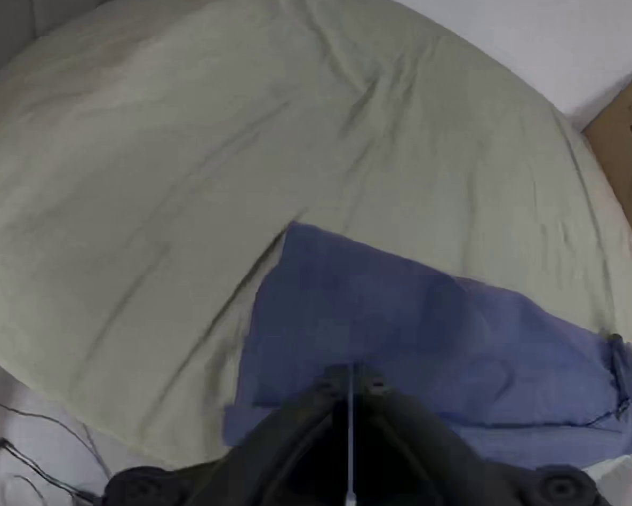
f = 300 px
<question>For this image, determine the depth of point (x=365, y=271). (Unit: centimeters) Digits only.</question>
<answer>21.8</answer>
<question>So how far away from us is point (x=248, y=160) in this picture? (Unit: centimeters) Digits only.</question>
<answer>24.4</answer>
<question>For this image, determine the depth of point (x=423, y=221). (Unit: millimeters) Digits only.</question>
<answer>271</answer>
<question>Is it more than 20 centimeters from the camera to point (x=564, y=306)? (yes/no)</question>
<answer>yes</answer>
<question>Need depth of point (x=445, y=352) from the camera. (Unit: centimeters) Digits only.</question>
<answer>20.3</answer>
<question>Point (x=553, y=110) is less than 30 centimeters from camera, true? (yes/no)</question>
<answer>no</answer>
